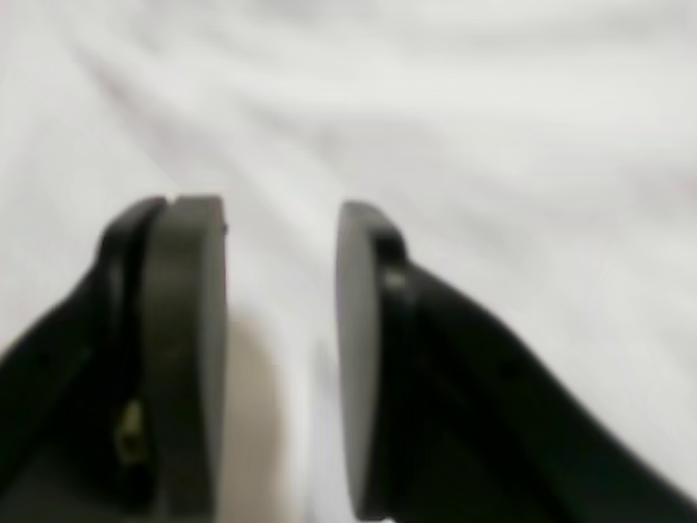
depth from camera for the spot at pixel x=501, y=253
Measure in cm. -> 13.1 centimetres.
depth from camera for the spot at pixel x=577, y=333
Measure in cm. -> 12.6 centimetres.
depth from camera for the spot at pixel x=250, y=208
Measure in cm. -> 13.4 centimetres.
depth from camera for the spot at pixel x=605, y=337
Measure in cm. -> 12.6 centimetres.
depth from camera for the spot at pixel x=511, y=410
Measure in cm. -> 7.4 centimetres.
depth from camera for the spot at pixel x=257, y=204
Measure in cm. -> 13.4 centimetres.
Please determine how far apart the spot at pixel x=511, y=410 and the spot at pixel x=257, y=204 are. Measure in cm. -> 7.3 centimetres.
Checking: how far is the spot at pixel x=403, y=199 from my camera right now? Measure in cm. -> 13.4 centimetres.
